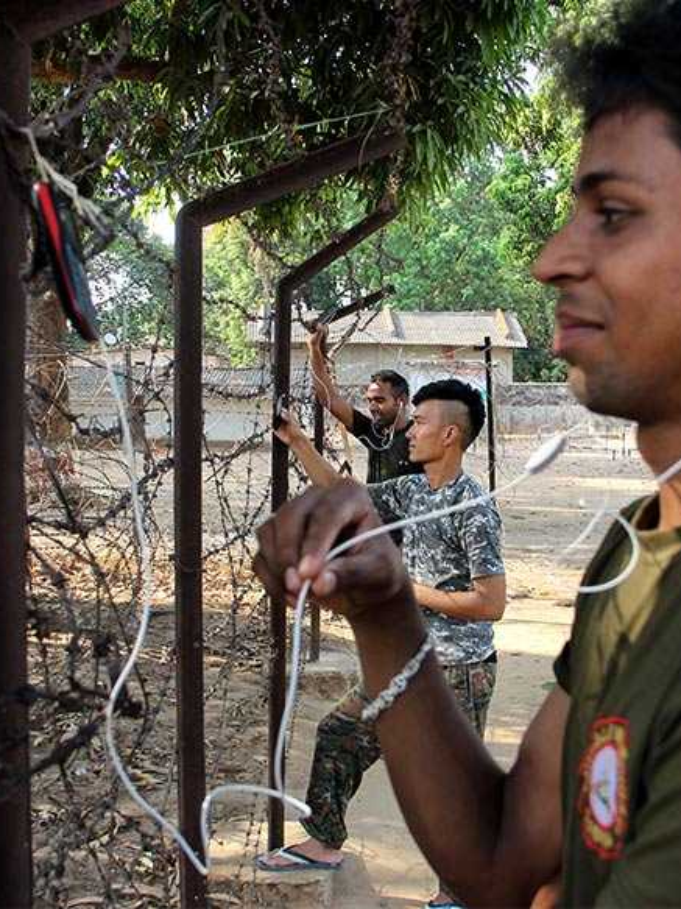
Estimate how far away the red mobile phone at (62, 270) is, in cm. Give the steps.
Edges: (44, 180), (82, 339)
Actual size across the line of sight ≈ 15.1 cm
Size in pixels = √((82 − 44)² + (339 − 180)²) = 163 px
Focal length ≈ 1090 px
Depth = focal length × actual size / size in pixels = 1090 × 15.1 / 163 = 101.0 cm
